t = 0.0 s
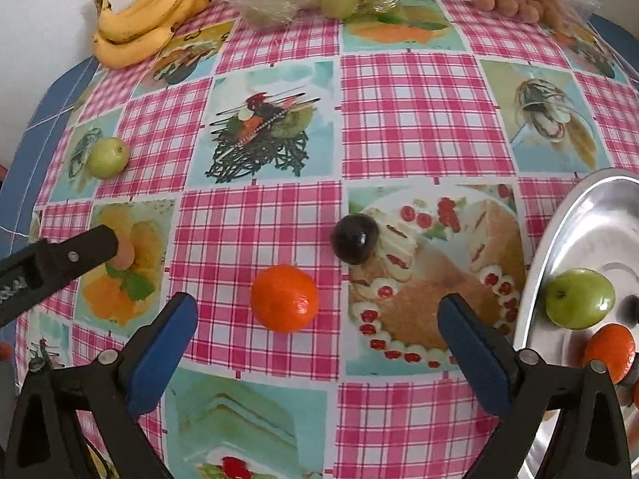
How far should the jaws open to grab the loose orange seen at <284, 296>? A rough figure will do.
About 0.04 m.
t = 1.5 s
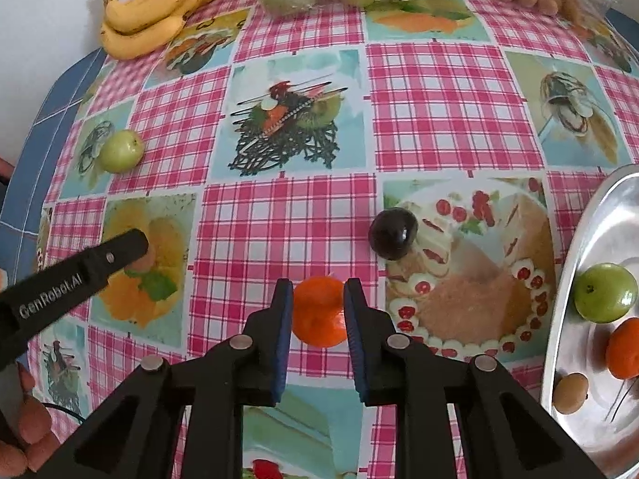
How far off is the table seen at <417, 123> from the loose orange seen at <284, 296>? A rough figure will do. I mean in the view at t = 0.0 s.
Estimated: 0.15 m.
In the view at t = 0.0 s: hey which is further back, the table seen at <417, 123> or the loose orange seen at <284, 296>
I think the table.
